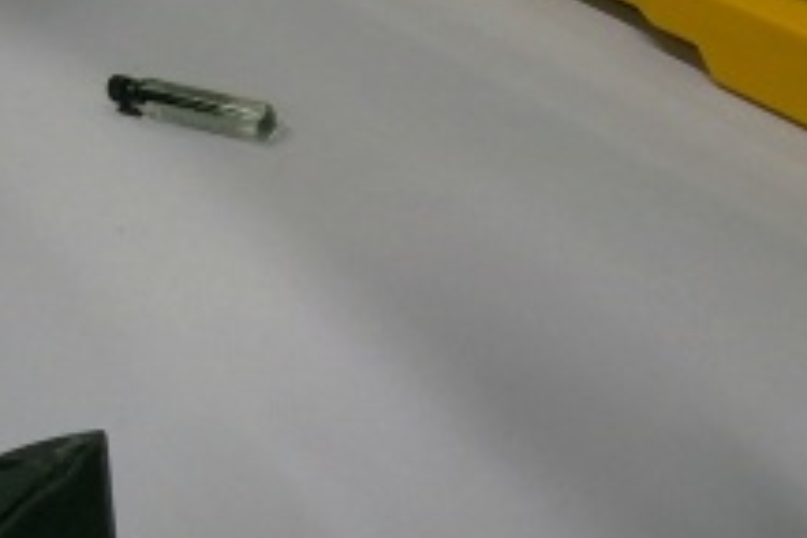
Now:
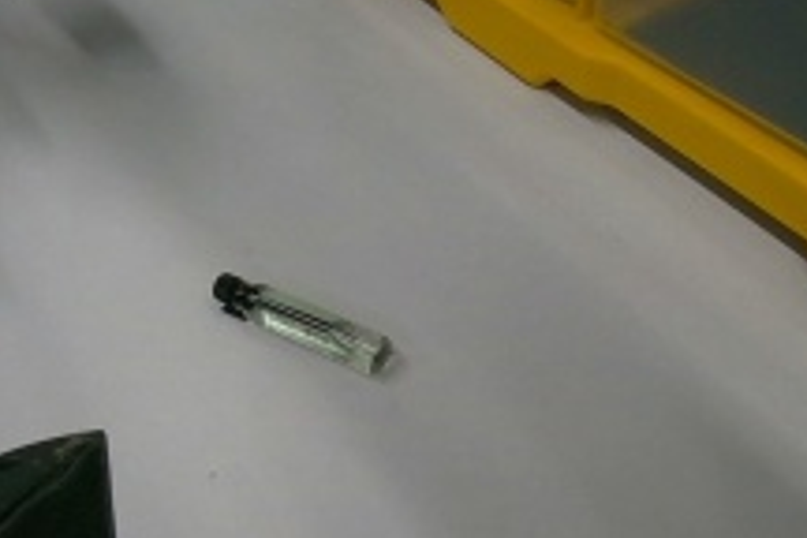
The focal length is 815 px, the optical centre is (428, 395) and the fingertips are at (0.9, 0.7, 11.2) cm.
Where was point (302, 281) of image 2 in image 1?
[182, 73]
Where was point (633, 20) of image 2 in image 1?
out of view
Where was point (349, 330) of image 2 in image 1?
[233, 104]
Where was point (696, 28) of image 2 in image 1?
out of view
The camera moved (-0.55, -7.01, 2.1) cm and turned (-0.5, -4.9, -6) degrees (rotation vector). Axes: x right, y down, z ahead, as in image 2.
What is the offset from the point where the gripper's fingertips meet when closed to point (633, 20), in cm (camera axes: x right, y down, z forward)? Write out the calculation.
In image 1: out of view, so can't triangulate
Depth ~ 23.5 cm
Right of the camera = (x - centre x) * depth / focal length = (633 - 428) * 23.5 / 815 = 5.9 cm
Down from the camera = (y - centre y) * depth / focal length = (20 - 395) * 23.5 / 815 = -10.8 cm
From the fingertips = (right, down, depth) - fingertips = (5.9, -10.8, 23.5) - (0.9, 0.7, 11.2) = (5.0, -11.5, 12.3) cm
If I closed now, would that point be between the fingertips? no
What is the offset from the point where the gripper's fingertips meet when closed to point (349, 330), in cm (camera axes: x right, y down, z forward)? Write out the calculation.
In image 1: (233, 104)
Lens distortion: small
Without the rotation = (233, 104) rotated by (0.5, 4.9, 6) degrees = (336, 85)
Parallax in y = 85 - 330 = -245 px
Pixels from centre = 85 - 395 = -310 px
Depth = (focal length * move down - pixels from centre * move ahead) / parallax = (815 * (-7.01) - (-310) * 2.1) / (-245) = (-5713.15 - (-651)) / (-245) = -5062.15 / (-245) = 20.7 cm
Right of the camera = (x - centre x) * depth / focal length = (349 - 428) * 20.7 / 815 = -2.0 cm
Down from the camera = (y - centre y) * depth / focal length = (330 - 395) * 20.7 / 815 = -1.7 cm
From the fingertips = (right, down, depth) - fingertips = (-2.0, -1.7, 20.7) - (0.9, 0.7, 11.2) = (-2.9, -2.4, 9.5) cm
If I closed now, would that point be between the fingertips? no
